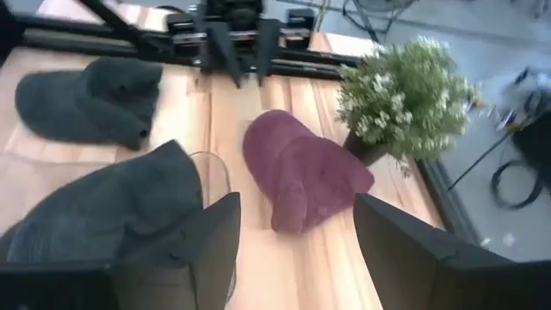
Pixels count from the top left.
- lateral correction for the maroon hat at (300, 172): Right.
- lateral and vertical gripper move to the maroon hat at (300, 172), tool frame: 0.031 m right / 0.112 m down.
